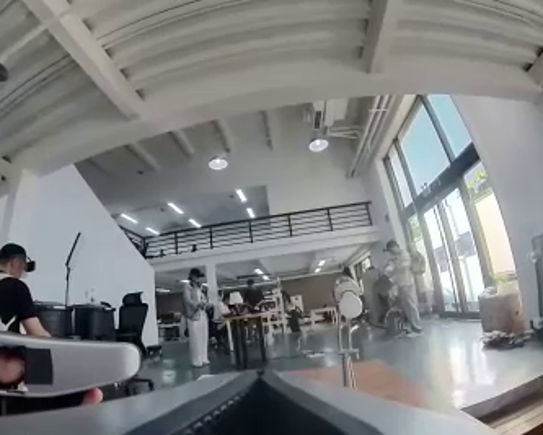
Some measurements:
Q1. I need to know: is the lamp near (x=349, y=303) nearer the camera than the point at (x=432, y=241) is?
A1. yes

